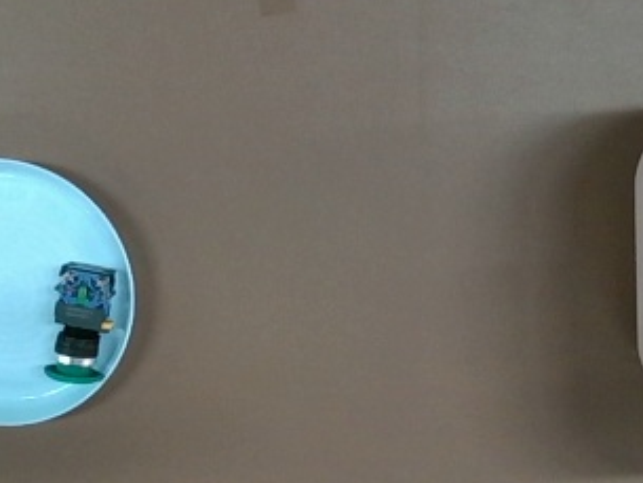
> What is the depth value of the surface at <479, 418>?
a) 579 mm b) 1260 mm
a) 579 mm
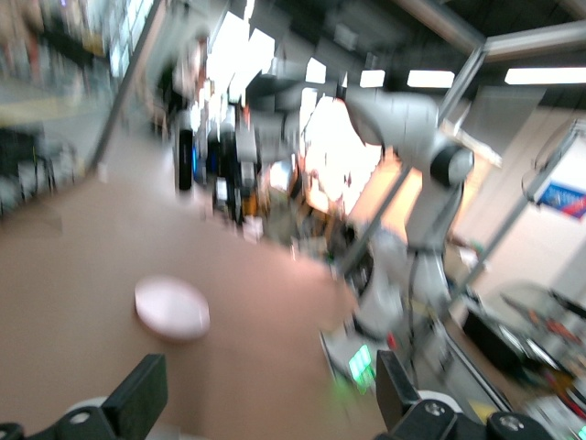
> What is the depth value of the surface at <423, 201>?
a) 478 mm b) 904 mm
b) 904 mm
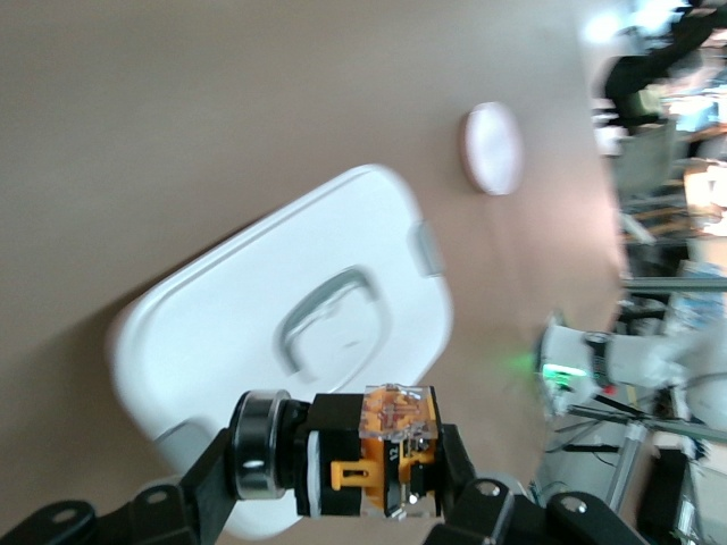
> What is the depth value of the surface at <268, 122>?
a) 941 mm b) 538 mm
b) 538 mm
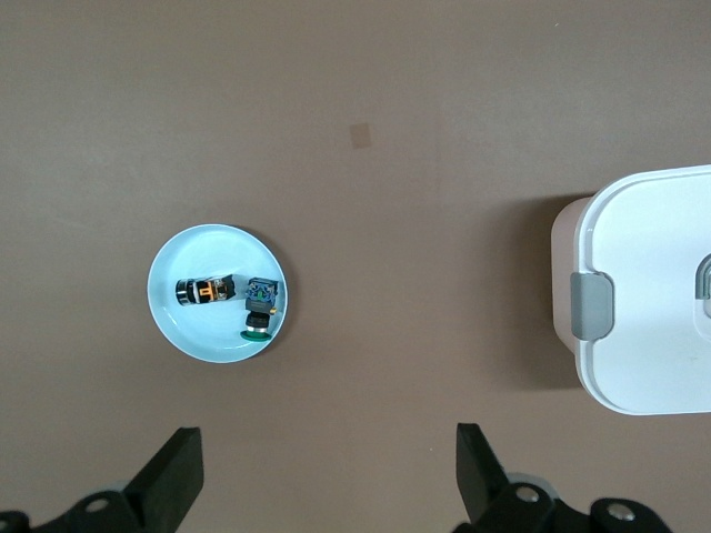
> What is the depth value of the surface at <252, 217>?
a) 987 mm b) 556 mm
b) 556 mm
